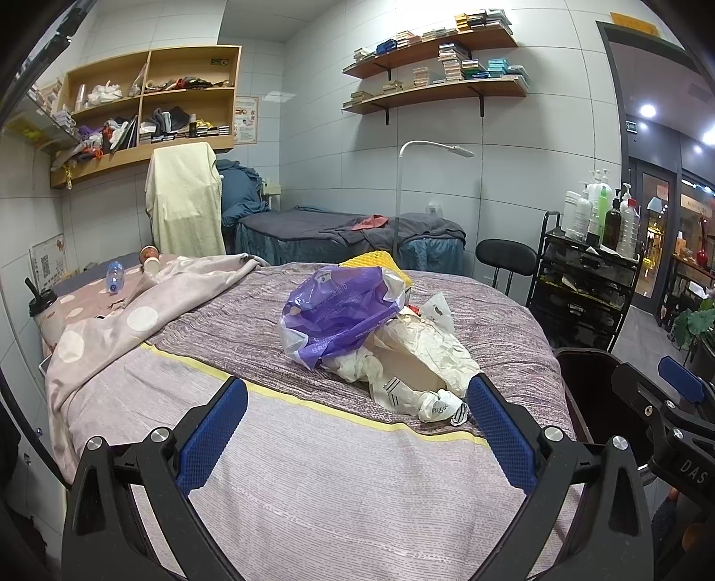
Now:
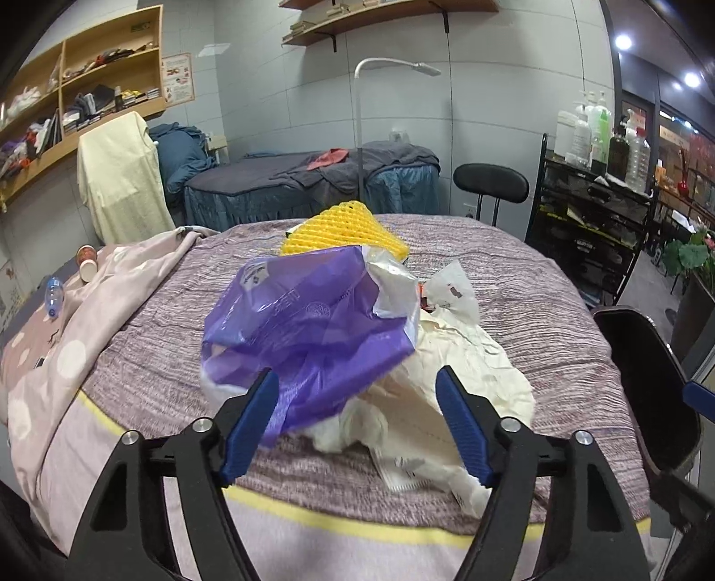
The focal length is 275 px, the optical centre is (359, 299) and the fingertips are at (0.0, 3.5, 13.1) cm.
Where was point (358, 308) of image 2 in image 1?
[376, 299]
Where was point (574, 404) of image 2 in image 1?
[512, 383]
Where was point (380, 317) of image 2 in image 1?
[386, 302]
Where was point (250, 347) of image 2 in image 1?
[312, 314]
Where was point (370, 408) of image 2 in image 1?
[374, 358]
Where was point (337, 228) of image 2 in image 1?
[371, 264]
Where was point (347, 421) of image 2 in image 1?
[360, 359]
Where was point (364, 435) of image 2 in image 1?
[368, 371]
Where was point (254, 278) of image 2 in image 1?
[323, 278]
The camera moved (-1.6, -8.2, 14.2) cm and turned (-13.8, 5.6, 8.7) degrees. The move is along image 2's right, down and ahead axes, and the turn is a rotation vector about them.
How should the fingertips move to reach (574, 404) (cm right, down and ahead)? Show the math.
In image 1: (512, 383)
Lens distortion: too large to triangulate
Depth ≈ 15.7 cm
Right of the camera ≈ 17.3 cm
Down from the camera ≈ 8.3 cm
From the fingertips = (right, down, depth) - fingertips = (17.3, 8.3, 15.7) - (0.0, 3.5, 13.1) = (17.3, 4.8, 2.6) cm
Would closing now pinch that exact spot? no
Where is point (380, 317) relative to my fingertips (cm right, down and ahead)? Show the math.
In image 1: (386, 302)
Lens distortion: small
Without the rotation = (386, 302) rotated by (13.8, -5.6, -8.7) degrees = (354, 233)
Disparity in y = 233 - 317 = -84 px
Pixels from centre = 233 - 299 = -66 px
Depth = (focal length · move down - pixels from centre · move ahead) / disparity = (275 · (-8.2) - (-66) · 14.2) / (-84) = (-2255 - (-937.2)) / (-84) = -1317.8 / (-84) = 15.7 cm
Right of the camera = (x - centre x) · depth / focal length = (380 - 359) · 15.7 / 275 = 1.2 cm
Down from the camera = (y - centre y) · depth / focal length = (317 - 299) · 15.7 / 275 = 1.0 cm
From the fingertips = (right, down, depth) - fingertips = (1.2, 1.0, 15.7) - (0.0, 3.5, 13.1) = (1.2, -2.5, 2.6) cm
Would closing now pinch that exact spot? no
